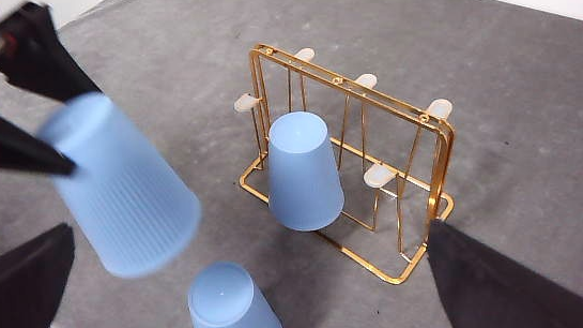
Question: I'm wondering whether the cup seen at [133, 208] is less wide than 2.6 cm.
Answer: no

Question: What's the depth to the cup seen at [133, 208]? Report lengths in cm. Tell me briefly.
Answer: Along the camera's viewing axis, the cup seen at [133, 208] is 28.4 cm out.

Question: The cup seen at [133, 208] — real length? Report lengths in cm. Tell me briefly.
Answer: The real-world length of the cup seen at [133, 208] comes to approximately 11.3 cm.

